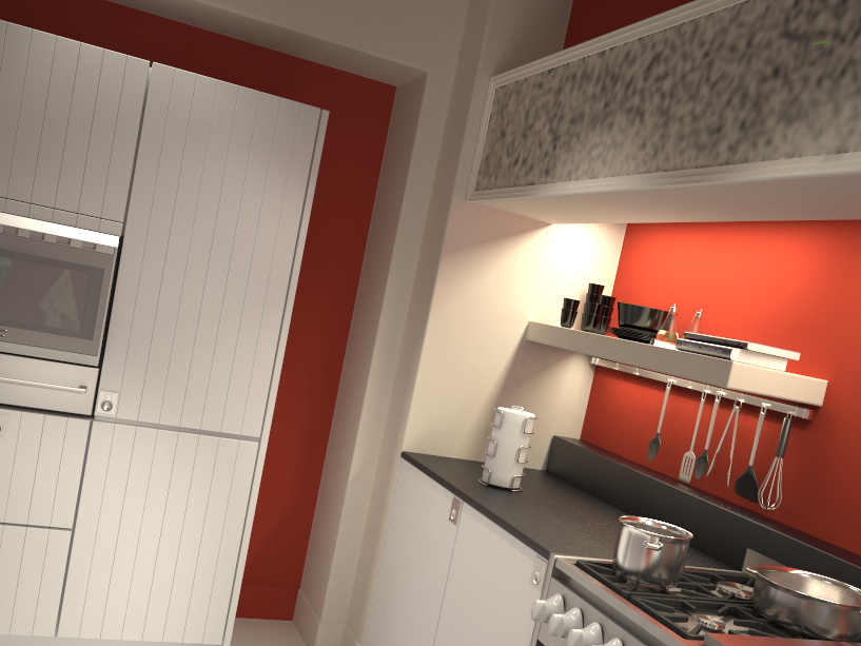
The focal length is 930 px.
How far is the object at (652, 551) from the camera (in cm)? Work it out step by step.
Edges: (617, 541), (685, 561)
Real span ≈ 19.2 cm
Span in pixels = √((685 − 617)² + (561 − 541)²) = 71 px
Depth = focal length × real span / span in pixels = 930 × 19.2 / 71 = 251.5 cm
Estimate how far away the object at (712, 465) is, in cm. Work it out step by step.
Edges: (736, 400), (710, 473)
Real span ≈ 26.9 cm
Span in pixels = √((736 − 710)² + (473 − 400)²) = 77 px
Depth = focal length × real span / span in pixels = 930 × 26.9 / 77 = 324.9 cm
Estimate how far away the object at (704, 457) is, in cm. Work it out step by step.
Edges: (722, 392), (697, 479)
Real span ≈ 32.1 cm
Span in pixels = √((722 − 697)² + (479 − 392)²) = 91 px
Depth = focal length × real span / span in pixels = 930 × 32.1 / 91 = 328.1 cm
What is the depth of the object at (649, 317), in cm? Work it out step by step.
Edges: (618, 316), (674, 319)
Real span ≈ 21.5 cm
Span in pixels = √((674 − 618)² + (319 − 316)²) = 56 px
Depth = focal length × real span / span in pixels = 930 × 21.5 / 56 = 357.1 cm
